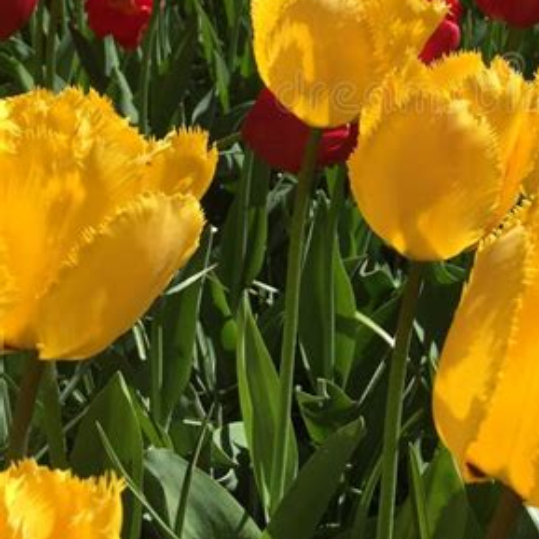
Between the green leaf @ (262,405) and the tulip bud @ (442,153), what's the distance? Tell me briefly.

The estimated distance from the tulip bud @ (442,153) to the green leaf @ (262,405) is 28.3 centimetres.

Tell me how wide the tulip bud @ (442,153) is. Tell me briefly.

The span of the tulip bud @ (442,153) from edge to edge is 6.6 centimetres.

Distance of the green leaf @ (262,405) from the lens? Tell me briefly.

The estimated depth of the green leaf @ (262,405) from the camera is 88.7 centimetres.

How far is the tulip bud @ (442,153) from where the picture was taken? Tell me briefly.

In camera coordinates, the tulip bud @ (442,153) has a depth of 63.9 centimetres.

